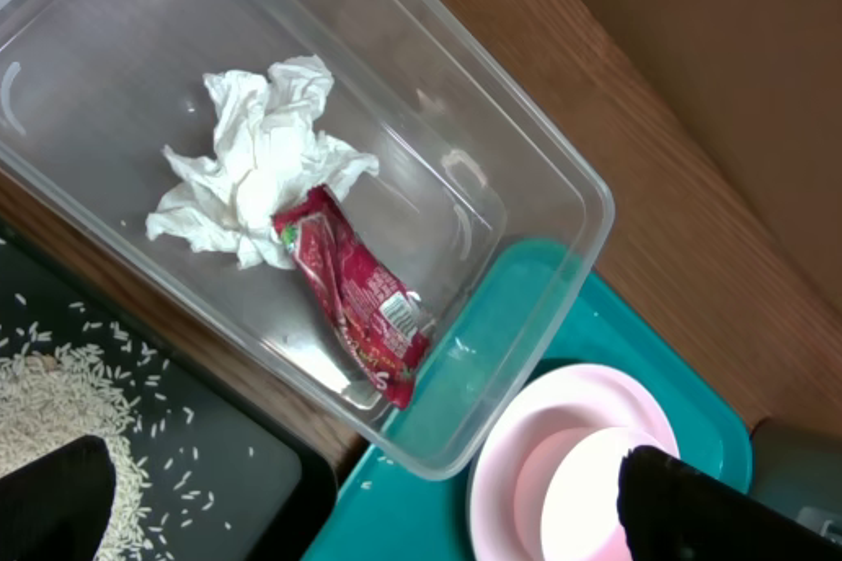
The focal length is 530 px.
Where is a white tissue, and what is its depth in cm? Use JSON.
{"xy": [278, 160], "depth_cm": 27.6}
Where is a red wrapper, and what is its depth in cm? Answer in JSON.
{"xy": [364, 299], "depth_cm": 31.3}
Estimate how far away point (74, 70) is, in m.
0.291
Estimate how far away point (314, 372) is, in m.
0.327
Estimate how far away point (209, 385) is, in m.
0.307
